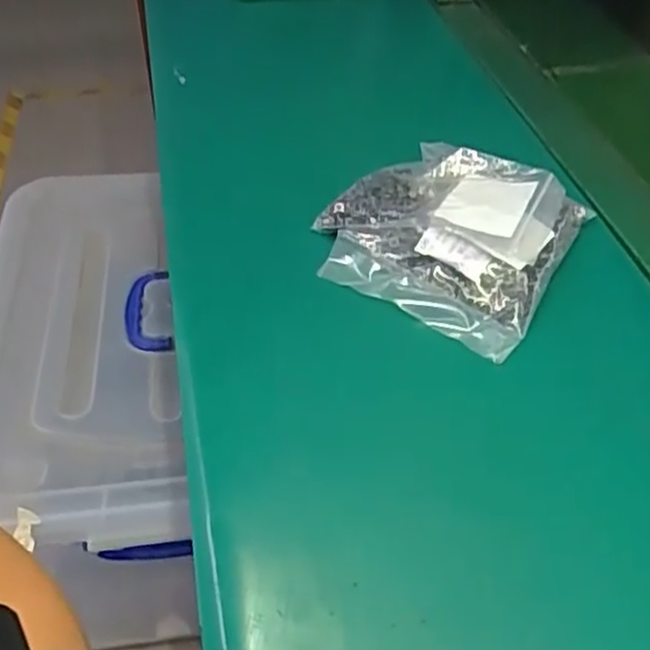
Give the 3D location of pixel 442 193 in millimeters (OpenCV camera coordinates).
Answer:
(79, -88, 485)

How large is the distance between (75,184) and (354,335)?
2.630 ft

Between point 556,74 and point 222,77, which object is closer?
point 556,74

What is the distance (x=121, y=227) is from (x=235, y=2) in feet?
1.303

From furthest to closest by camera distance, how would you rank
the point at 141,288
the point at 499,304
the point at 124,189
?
the point at 124,189 → the point at 141,288 → the point at 499,304

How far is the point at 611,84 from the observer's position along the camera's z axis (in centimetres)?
71.1

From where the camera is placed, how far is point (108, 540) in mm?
724

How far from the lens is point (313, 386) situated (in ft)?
1.598

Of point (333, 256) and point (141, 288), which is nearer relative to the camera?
point (333, 256)

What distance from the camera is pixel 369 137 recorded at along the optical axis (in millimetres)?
1044

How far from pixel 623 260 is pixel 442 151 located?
0.475 ft

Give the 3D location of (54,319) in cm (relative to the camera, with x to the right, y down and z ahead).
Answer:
(-36.5, -0.7, 99.3)

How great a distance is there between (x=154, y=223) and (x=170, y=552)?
19.29 inches

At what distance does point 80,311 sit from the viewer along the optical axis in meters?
0.996

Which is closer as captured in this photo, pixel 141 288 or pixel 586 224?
pixel 586 224

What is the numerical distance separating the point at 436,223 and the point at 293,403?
0.160 m

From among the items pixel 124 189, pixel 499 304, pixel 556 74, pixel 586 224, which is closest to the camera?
pixel 499 304

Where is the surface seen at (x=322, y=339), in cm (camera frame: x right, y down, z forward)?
(-0.2, 1.0, 48.2)

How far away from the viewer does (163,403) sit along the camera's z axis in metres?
0.838

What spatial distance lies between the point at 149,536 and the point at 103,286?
41.5 cm

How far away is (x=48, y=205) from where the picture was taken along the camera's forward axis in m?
1.119

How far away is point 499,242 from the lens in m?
0.437

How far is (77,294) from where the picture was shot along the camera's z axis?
102.4 cm
